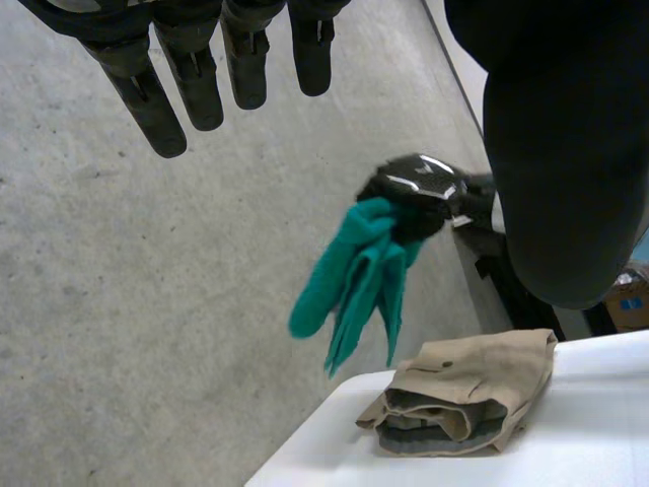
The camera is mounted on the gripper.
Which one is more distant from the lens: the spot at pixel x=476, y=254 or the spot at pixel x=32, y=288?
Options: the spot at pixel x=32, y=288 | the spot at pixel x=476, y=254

the spot at pixel x=476, y=254

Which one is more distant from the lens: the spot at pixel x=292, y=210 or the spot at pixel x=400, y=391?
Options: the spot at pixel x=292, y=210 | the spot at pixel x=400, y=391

the spot at pixel x=292, y=210

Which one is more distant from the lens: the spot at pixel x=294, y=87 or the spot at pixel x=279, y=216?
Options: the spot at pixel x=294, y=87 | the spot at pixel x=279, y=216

the spot at pixel x=294, y=87

